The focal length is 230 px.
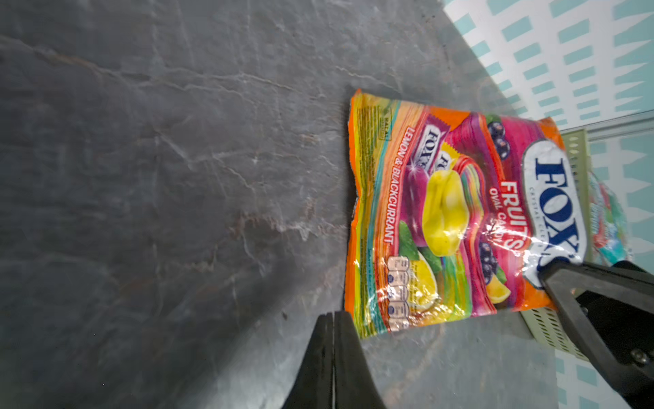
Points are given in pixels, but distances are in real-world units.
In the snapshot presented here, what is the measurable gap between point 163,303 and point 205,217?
3.1cm

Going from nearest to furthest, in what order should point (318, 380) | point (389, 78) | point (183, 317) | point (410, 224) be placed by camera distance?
point (318, 380), point (183, 317), point (410, 224), point (389, 78)

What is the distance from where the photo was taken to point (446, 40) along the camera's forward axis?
252 millimetres

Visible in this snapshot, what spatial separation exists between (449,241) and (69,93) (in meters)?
0.18

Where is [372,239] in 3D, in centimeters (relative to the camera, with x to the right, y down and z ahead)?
(2.5, 2.2, 13.3)

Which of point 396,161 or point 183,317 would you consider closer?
point 183,317

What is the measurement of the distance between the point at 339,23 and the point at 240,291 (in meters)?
0.16

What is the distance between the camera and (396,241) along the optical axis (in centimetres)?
13.4

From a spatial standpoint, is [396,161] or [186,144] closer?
[186,144]

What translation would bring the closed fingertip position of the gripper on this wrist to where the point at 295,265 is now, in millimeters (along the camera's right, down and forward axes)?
(-17, -19, 19)

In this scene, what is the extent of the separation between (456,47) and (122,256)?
34.6 cm

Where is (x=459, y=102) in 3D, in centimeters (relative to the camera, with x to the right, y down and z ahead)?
(14.9, -10.3, 26.3)

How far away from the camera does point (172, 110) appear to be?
86 millimetres

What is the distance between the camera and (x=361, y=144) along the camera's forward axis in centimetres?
13.9

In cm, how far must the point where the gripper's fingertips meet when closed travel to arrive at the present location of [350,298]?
3.7

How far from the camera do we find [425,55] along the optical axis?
8.49 inches

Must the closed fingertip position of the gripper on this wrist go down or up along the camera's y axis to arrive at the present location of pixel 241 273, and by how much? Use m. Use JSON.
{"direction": "up", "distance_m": 0.020}

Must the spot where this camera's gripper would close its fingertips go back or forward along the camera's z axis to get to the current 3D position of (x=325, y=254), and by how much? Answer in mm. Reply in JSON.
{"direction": "forward", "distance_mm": 31}

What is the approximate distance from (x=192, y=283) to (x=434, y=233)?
0.13 m

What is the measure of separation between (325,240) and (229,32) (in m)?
0.10

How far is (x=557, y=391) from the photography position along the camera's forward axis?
1.555 feet

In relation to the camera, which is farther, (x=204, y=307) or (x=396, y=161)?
(x=396, y=161)

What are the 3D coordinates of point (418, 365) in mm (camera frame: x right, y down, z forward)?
(67, 118, 173)

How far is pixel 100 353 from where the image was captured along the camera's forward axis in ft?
0.23

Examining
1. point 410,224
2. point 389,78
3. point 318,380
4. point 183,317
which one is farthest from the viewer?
point 389,78

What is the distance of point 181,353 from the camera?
83 millimetres

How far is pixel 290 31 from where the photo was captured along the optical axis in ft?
0.40
